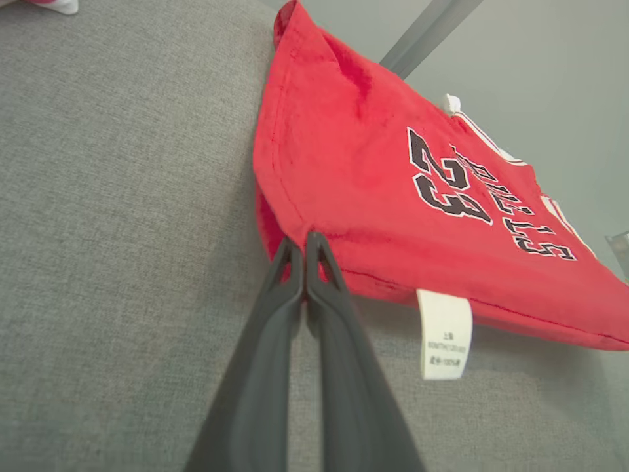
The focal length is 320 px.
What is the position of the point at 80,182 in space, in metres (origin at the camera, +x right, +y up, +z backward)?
(-0.114, 0.026, -0.146)

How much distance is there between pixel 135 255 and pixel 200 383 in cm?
6.7

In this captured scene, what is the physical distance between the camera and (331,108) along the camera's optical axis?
261mm

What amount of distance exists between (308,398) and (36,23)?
261 mm

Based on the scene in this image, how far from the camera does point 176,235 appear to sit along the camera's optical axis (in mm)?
161

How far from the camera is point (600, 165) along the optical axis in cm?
89.6

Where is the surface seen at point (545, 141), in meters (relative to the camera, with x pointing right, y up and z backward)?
(0.585, 0.241, -0.835)

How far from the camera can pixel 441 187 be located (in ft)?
0.947

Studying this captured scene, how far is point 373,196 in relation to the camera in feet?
0.737

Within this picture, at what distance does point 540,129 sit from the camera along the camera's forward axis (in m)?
0.804

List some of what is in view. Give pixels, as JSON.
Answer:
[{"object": "white care tag", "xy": [445, 334]}]

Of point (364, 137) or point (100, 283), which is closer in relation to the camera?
point (100, 283)

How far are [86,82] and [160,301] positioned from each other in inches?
5.23

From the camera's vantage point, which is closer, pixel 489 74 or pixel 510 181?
pixel 510 181

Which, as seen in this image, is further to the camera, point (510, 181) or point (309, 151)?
point (510, 181)

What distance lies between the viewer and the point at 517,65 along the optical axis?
66.9 cm

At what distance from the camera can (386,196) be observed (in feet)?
0.766

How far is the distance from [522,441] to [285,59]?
341mm
